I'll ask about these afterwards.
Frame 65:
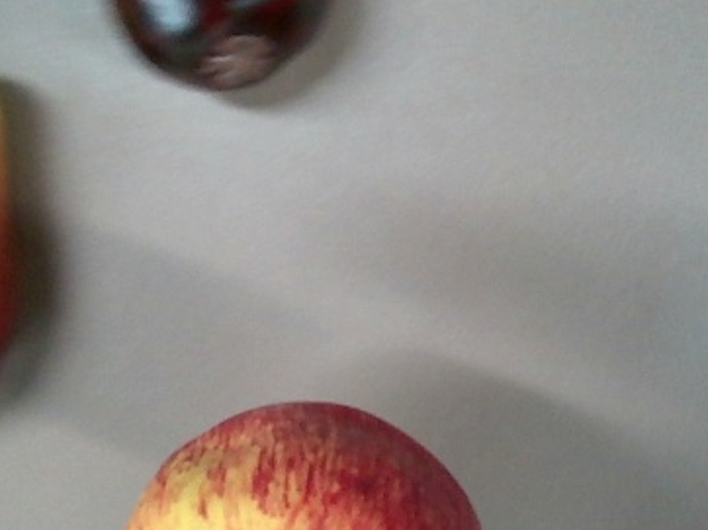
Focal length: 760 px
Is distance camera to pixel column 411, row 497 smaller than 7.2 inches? Yes.
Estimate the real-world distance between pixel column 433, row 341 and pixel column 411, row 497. 5 inches.
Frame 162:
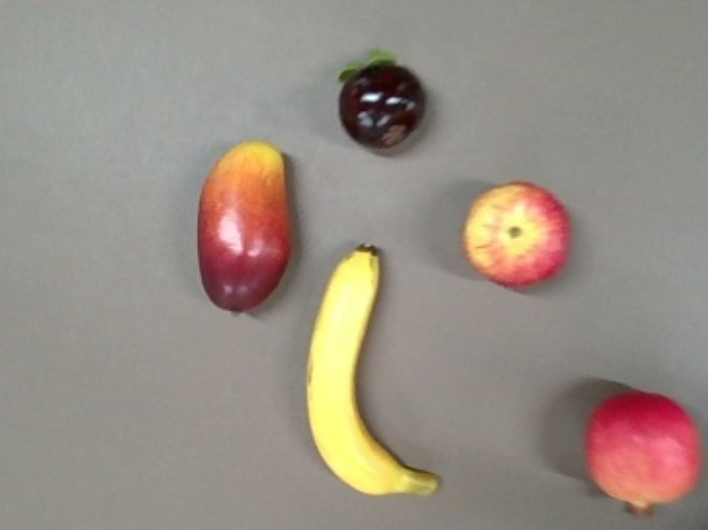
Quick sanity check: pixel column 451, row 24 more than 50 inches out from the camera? No.
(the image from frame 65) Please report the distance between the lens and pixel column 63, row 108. 10 inches.
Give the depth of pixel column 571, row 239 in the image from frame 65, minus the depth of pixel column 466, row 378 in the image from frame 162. -13 inches.
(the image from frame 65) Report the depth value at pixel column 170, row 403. 10 inches.
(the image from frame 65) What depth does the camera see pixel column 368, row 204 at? 10 inches.
